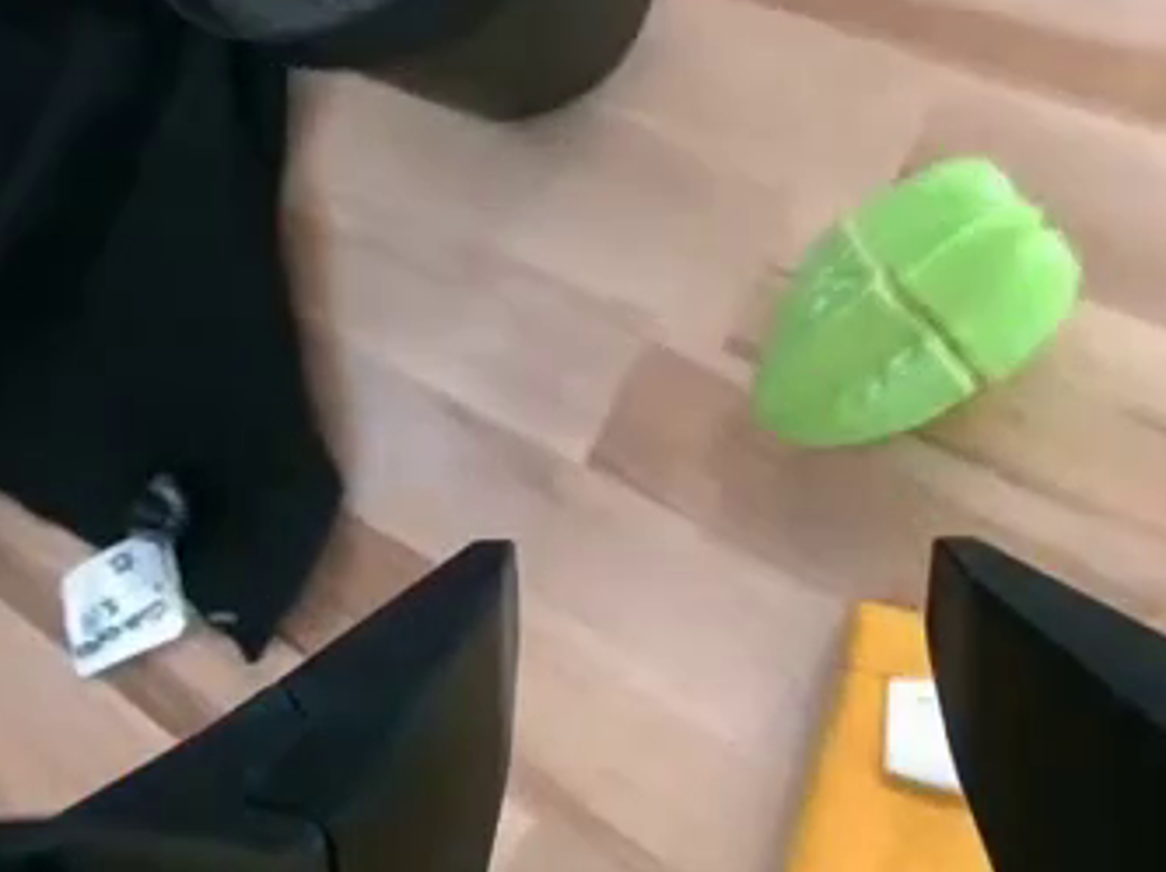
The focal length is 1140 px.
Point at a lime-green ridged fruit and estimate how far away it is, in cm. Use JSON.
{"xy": [933, 295], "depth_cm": 24.4}
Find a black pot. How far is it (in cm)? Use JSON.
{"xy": [512, 26], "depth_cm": 26.6}
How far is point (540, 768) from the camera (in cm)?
30.2
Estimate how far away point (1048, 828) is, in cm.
8.2
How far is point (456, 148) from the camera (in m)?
0.341
